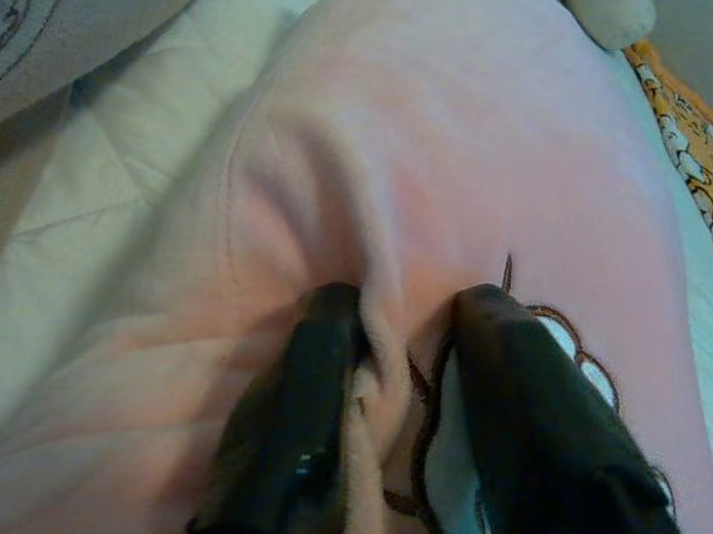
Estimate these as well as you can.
Find which of the spot at pixel (506, 362) and the spot at pixel (262, 232) lies farther from the camera.
(a) the spot at pixel (506, 362)
(b) the spot at pixel (262, 232)

b

Tell me how far into the scene the spot at pixel (605, 255) sits, measured from the camera.
(a) 13.8 cm
(b) 24.8 cm
(c) 44.5 cm

a

Estimate the distance between the camera and the spot at pixel (585, 310).
(a) 1.7 cm
(b) 12.3 cm
(c) 3.3 cm
(d) 6.4 cm

b

Which is more close to camera, the spot at pixel (476, 453) or the spot at pixel (472, 245)?
(a) the spot at pixel (472, 245)
(b) the spot at pixel (476, 453)

b

what is distance of the spot at pixel (403, 25) to the camera
(a) 16.0 cm
(b) 3.2 cm
(c) 9.4 cm
(d) 5.5 cm

a

Estimate how far the spot at pixel (506, 362) lies from the spot at pixel (585, 310) in the physical scene.
(a) 2.5 cm
(b) 1.6 cm
(c) 4.1 cm
(d) 6.5 cm

d

Distance between the spot at pixel (472, 245) and the spot at pixel (262, 232) please
(a) 7.5 cm
(b) 4.8 cm

b

